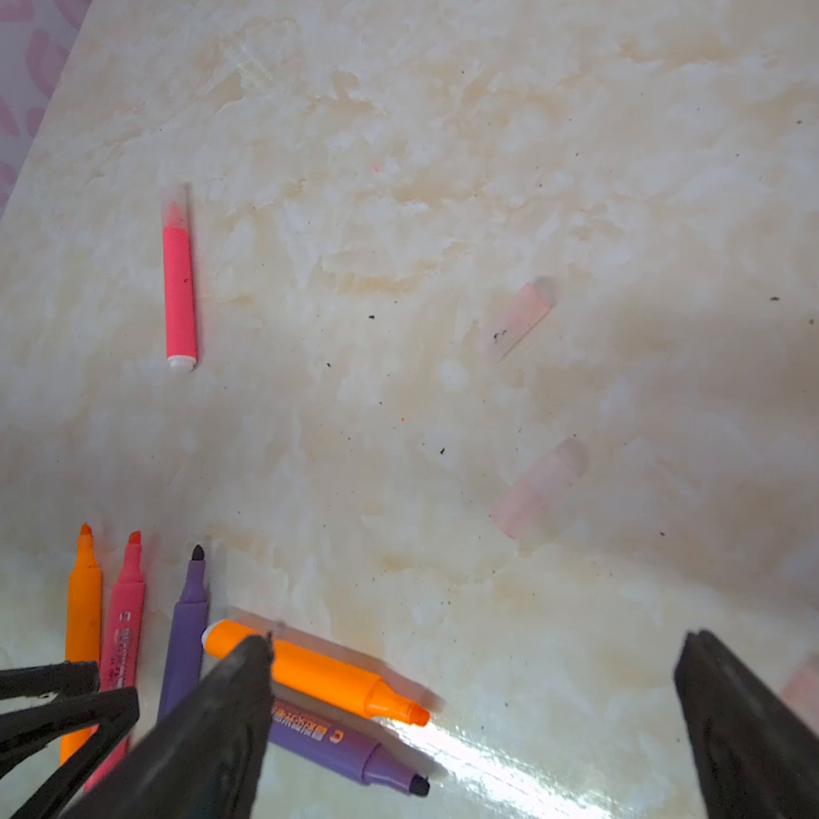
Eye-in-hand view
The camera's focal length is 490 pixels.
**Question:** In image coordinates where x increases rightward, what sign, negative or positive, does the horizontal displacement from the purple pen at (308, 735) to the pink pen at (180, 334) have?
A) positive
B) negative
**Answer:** B) negative

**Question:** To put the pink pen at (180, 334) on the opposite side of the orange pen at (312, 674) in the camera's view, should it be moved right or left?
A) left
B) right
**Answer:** B) right

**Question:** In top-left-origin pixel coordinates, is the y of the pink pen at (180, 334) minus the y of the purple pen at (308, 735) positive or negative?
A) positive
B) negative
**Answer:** B) negative

